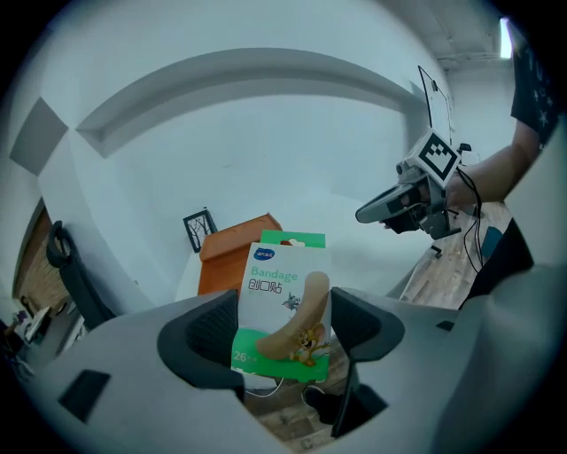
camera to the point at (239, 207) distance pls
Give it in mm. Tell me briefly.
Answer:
The distance between the lens and the point at (239, 207) is 725mm.
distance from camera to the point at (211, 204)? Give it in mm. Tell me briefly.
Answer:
From the viewpoint of this photo, the point at (211, 204) is 664mm away.
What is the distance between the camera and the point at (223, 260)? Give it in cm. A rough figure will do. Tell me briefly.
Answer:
The point at (223, 260) is at a depth of 41cm.
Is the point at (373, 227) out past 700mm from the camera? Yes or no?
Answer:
No.
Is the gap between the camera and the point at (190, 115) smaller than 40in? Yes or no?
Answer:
Yes.
